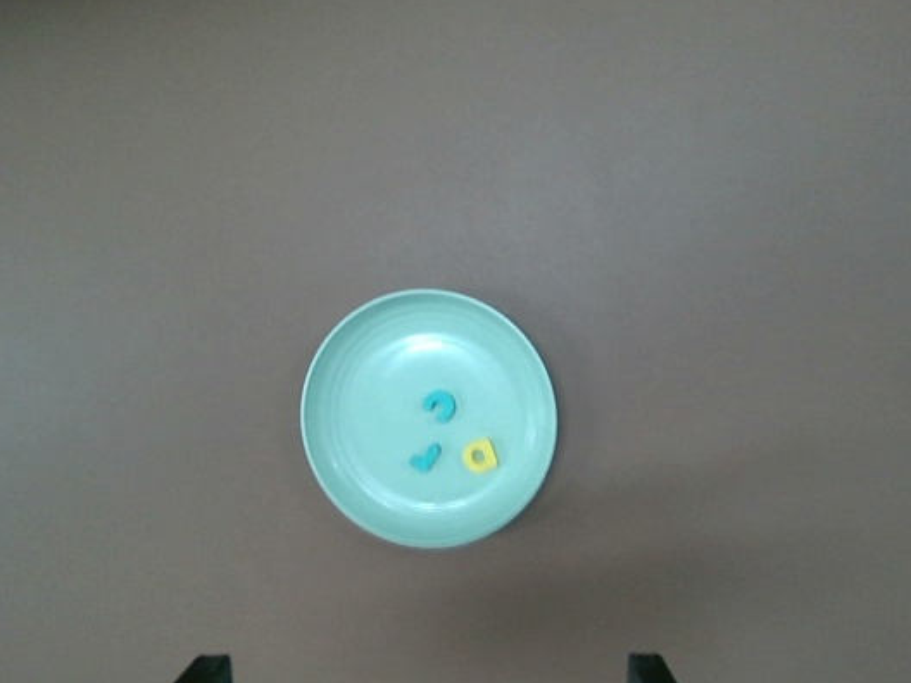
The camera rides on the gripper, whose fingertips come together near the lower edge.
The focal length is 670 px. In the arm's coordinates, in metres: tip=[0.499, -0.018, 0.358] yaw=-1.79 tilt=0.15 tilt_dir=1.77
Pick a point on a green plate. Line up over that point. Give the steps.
Green plate: pixel (385, 392)
Where the gripper would land: (526, 427)
Offset right in the picture ≈ -0.111 m
Offset up in the picture ≈ 0.026 m
Picture right, in the arm's axes = (cos(yaw), sin(yaw)) = (cos(-1.79), sin(-1.79)) = (-0.217, -0.976)
Picture up, in the arm's axes = (-sin(yaw), cos(yaw)) = (0.976, -0.217)
Move = offset right × picture right + offset up × picture up = -0.111 × (-0.217, -0.976) + 0.026 × (0.976, -0.217) = (0.049, 0.103) m
New position = tip + move = (0.499, -0.018) + (0.049, 0.103) = (0.548, 0.085) m
Length of the move = √(0.049² + 0.103²) = 0.114 m
Lined up before moving (within 0.02 m)? 0.114 ≥ 0.02, so no
